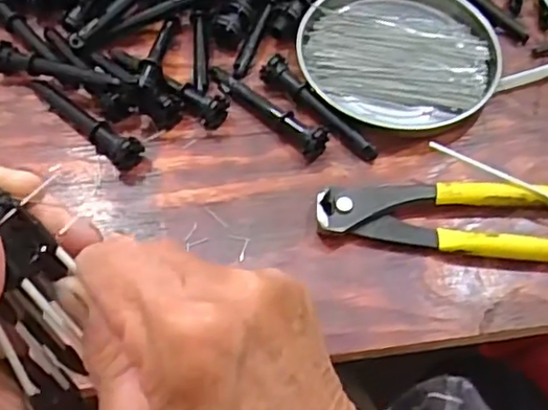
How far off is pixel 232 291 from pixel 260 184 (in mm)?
217

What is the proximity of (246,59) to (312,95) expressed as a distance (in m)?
0.06

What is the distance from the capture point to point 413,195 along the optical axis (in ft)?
1.23

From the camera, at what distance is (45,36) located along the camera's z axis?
1.468 feet

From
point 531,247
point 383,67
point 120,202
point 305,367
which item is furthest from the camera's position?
point 383,67

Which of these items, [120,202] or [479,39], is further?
[479,39]

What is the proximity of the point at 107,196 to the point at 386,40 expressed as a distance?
216 millimetres

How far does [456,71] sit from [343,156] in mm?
103

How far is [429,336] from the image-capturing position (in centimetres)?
34.5

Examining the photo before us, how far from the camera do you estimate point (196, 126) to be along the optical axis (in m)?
0.42

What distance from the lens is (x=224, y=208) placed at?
0.39 metres

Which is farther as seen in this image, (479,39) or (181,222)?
(479,39)

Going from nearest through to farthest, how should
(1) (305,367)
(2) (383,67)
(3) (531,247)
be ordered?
(1) (305,367) → (3) (531,247) → (2) (383,67)

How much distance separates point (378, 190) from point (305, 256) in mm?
58

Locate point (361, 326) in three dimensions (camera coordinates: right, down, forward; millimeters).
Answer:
(48, 68, 349)

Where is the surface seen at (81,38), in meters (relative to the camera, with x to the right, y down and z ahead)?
(-0.128, -0.111, 0.428)

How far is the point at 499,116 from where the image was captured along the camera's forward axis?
42.2cm

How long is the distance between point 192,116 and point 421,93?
6.02 inches

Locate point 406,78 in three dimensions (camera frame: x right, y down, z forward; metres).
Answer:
(0.090, -0.086, 0.429)

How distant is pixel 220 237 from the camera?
1.228 ft

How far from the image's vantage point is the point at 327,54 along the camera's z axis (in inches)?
17.12

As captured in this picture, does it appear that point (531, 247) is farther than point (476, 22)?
No

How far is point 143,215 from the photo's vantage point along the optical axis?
38.2 centimetres
